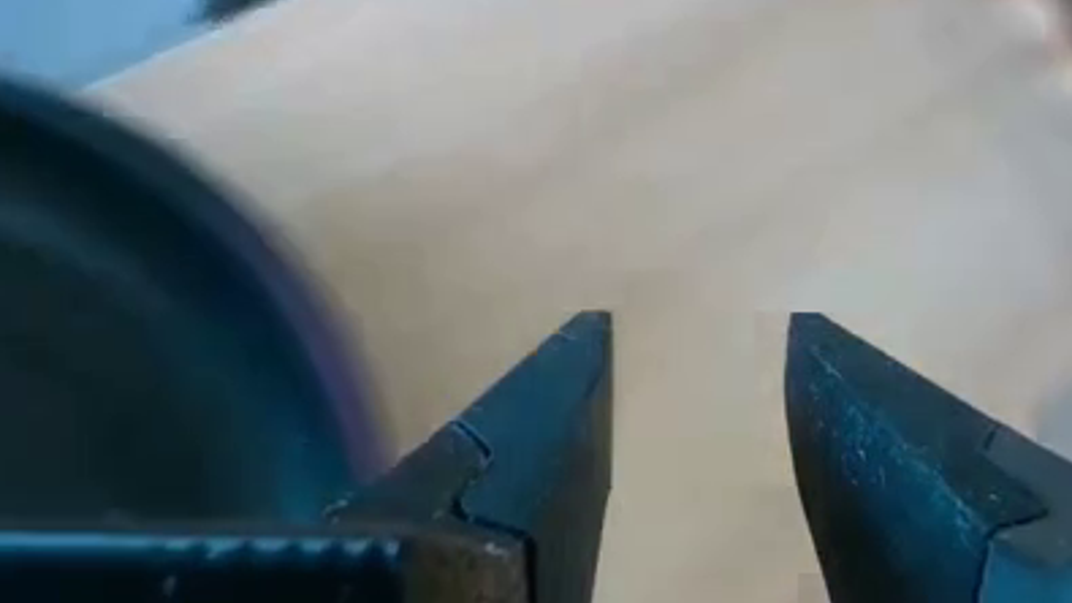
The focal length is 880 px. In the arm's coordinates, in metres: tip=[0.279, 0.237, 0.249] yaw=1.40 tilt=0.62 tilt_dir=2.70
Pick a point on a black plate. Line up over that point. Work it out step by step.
Black plate: pixel (55, 357)
Going straight down, the gripper lands at: (591, 386)
Offset right in the image ~ -0.109 m
Offset up in the image ~ 0.003 m
Image right, in the arm's axes = (cos(yaw), sin(yaw)) = (cos(1.40), sin(1.40)) = (0.170, 0.985)
Image up, in the arm's axes = (-sin(yaw), cos(yaw)) = (-0.985, 0.170)
Move = offset right * image right + offset up * image up = -0.109 * (0.170, 0.985) + 0.003 * (-0.985, 0.170) = (-0.021, -0.107) m
New position = tip + move = (0.279, 0.237) + (-0.021, -0.107) = (0.258, 0.130) m
Distance to move = sqrt((-0.021)**2 + (-0.107)**2) = 0.109 m
Lined up to begin with (within 0.02 m)? 0.109 >= 0.02, so no
